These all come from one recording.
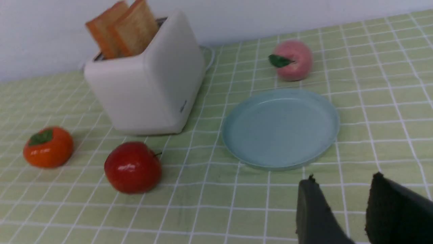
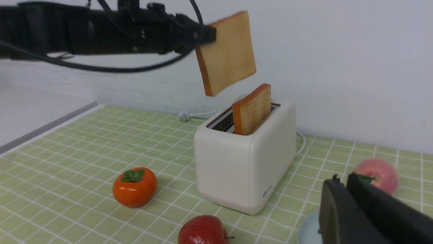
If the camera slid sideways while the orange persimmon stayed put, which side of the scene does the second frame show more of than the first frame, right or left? left
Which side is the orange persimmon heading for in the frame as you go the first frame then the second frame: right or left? right
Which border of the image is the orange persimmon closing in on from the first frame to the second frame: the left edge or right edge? right edge
